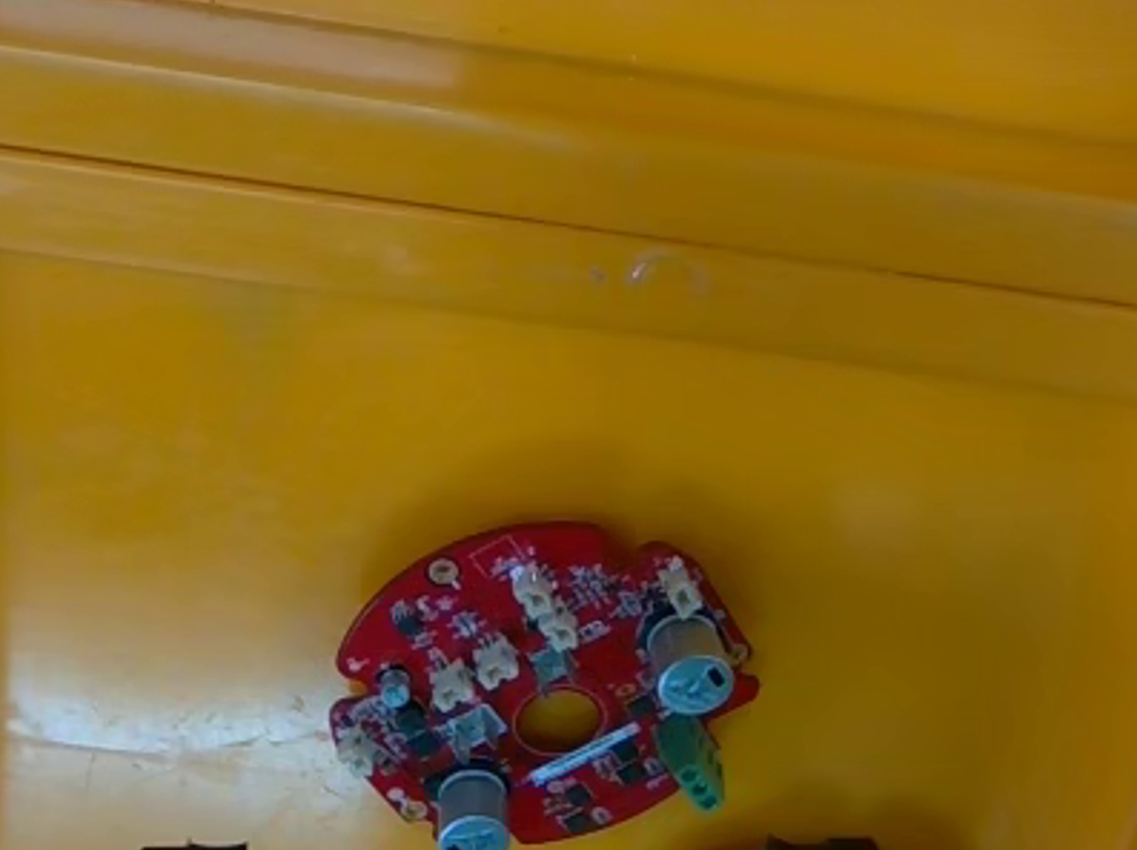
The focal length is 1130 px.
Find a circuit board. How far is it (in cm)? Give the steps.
Pixel: (459, 651)
Opposite edges: (336, 749), (728, 618)
Size in pixels = √((728 − 336)² + (749 − 618)²) = 413 px
Physical size ≈ 9.1 cm
Distance = focal length × physical size / size in pixels = 1130 × 9.1 / 413 = 24.9 cm
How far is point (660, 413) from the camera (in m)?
0.240
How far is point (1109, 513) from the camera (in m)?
0.248
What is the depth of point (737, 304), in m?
0.167
